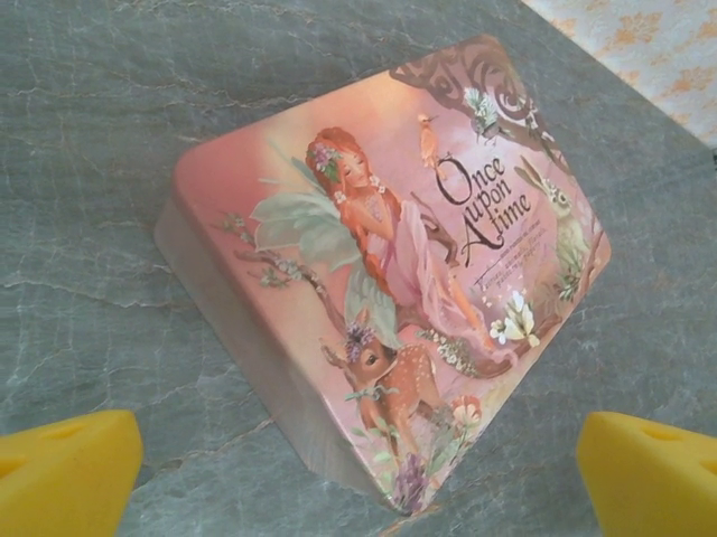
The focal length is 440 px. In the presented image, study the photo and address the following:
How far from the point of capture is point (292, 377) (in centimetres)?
18.2

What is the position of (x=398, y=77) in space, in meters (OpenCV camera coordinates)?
(0.024, -0.104, 0.237)

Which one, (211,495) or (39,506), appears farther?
(211,495)

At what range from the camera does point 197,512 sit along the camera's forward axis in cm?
21.9

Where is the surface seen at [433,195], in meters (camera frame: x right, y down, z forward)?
(0.042, -0.039, 0.231)

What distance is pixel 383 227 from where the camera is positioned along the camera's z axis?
20.9 centimetres

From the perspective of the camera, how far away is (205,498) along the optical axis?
22.2cm

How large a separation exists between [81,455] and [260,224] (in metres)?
0.114

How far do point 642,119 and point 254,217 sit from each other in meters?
0.618

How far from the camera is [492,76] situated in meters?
0.279

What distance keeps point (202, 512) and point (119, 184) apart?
176 mm

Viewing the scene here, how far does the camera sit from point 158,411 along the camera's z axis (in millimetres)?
220

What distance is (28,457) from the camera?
71mm

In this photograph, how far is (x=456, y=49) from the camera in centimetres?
26.8

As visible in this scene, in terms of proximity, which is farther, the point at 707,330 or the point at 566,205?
the point at 707,330

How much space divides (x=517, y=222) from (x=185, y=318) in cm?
19.7

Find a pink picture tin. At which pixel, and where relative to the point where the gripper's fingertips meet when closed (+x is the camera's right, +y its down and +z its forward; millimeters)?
(381, 281), offset (12, -29, 108)

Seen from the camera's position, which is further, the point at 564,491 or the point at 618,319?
the point at 618,319
